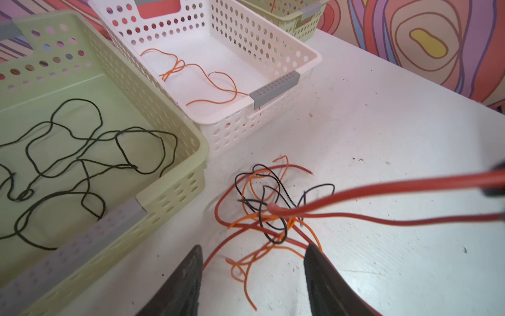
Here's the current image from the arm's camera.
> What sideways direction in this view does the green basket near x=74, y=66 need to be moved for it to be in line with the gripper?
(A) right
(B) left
A
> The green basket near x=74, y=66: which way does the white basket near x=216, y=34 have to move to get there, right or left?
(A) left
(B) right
A
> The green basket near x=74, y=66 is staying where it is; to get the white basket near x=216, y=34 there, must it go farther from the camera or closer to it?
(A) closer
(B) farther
A
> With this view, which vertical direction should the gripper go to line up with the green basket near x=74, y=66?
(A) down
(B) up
B
